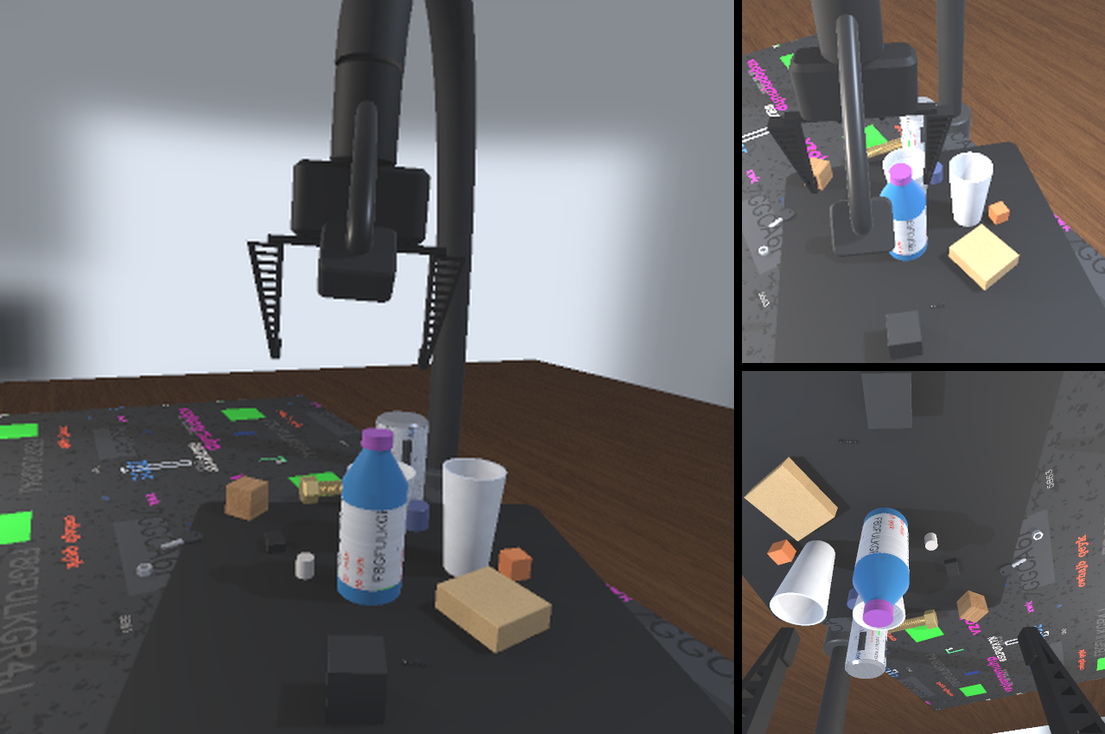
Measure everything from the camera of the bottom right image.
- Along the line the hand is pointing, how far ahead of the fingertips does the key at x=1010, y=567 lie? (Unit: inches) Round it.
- 9 inches forward.
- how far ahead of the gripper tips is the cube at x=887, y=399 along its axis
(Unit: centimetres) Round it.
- The cube at x=887, y=399: 20 centimetres.
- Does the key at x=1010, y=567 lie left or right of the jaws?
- Going by the photo, right.
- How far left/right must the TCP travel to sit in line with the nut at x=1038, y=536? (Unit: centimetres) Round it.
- Close to 19 centimetres to the right.
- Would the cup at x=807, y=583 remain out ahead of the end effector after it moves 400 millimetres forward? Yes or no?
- No
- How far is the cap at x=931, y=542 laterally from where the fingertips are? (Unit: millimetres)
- Something like 27 millimetres to the right.
